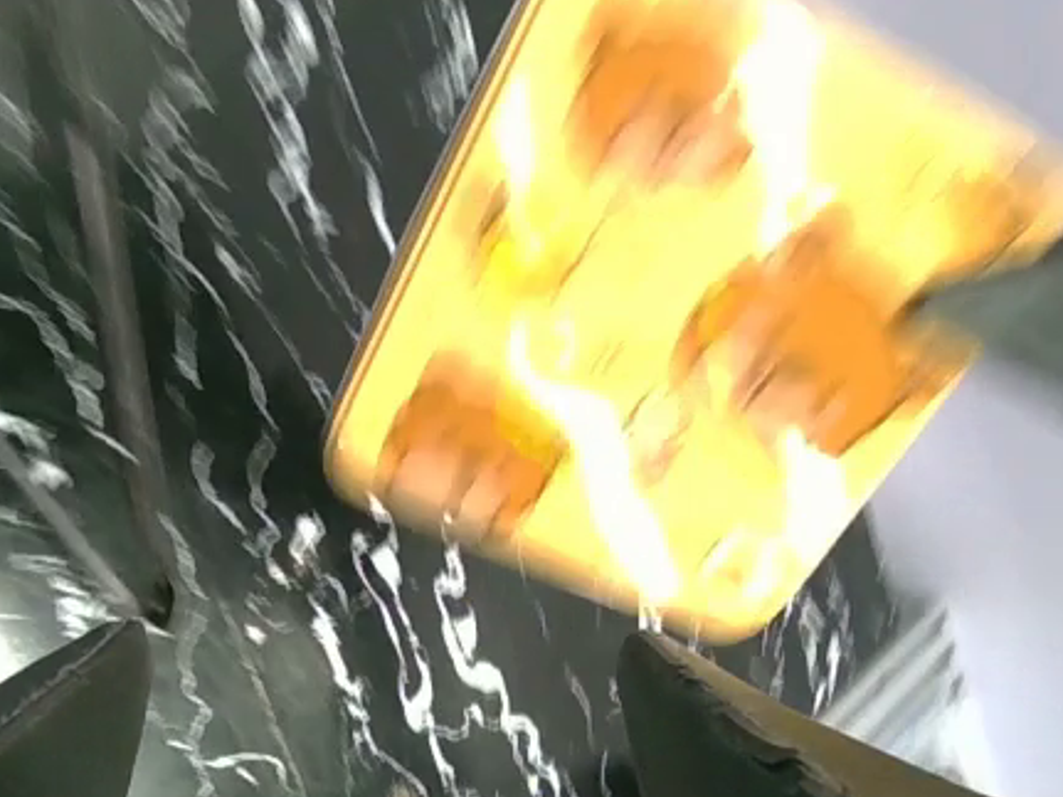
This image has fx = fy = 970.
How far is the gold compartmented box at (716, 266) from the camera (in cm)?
29.9
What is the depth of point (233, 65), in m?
0.46
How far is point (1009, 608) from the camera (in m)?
0.76
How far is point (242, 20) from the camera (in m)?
0.46
